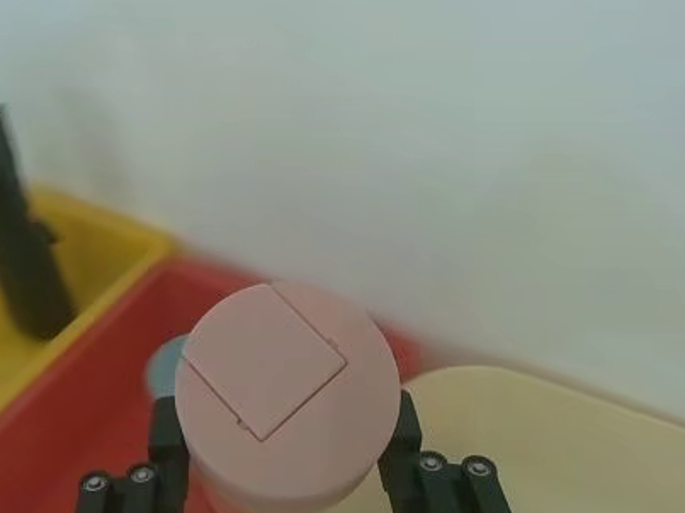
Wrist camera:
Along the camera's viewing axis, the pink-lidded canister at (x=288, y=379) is 15 cm out.
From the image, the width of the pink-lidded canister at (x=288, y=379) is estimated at 5 cm.
